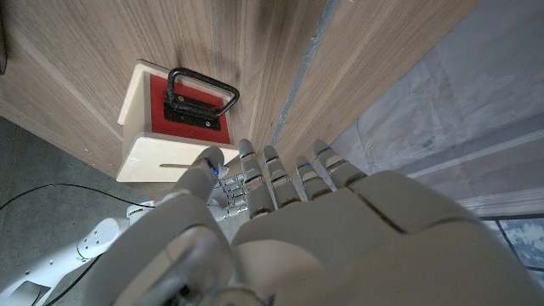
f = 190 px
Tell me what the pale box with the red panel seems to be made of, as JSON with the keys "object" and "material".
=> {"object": "pale box with red panel", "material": "wood"}
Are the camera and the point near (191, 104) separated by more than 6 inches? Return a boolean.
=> true
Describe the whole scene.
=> A pale robotic hand reaches out over a wood-grain surface, seen from a camera at its wrist. Beyond the fingers is a light-coloured box with a red panel and a black handle. More white robotic parts and a thin dark cable are visible at the lower left, over a grey floor.
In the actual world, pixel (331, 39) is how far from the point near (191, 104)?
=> 9.3 inches
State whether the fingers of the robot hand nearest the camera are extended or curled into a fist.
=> The fingers are extended rather than curled into a fist.
